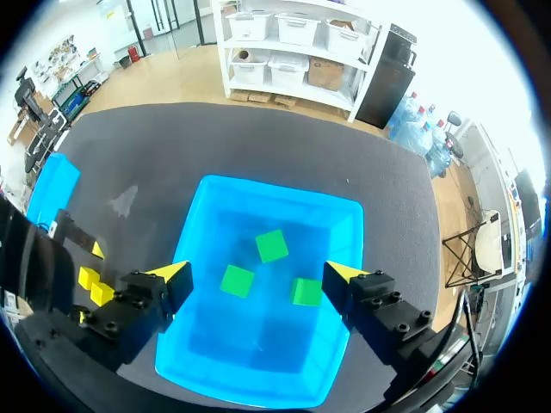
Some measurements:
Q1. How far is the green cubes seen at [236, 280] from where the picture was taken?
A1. approx. 17.0 centimeters

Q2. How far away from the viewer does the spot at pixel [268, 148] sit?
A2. approx. 28.5 centimeters

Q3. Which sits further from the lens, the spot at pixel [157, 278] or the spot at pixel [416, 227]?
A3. the spot at pixel [416, 227]

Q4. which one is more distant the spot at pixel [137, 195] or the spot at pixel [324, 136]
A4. the spot at pixel [324, 136]

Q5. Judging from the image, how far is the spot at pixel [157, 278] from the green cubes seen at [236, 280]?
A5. approx. 11.3 centimeters

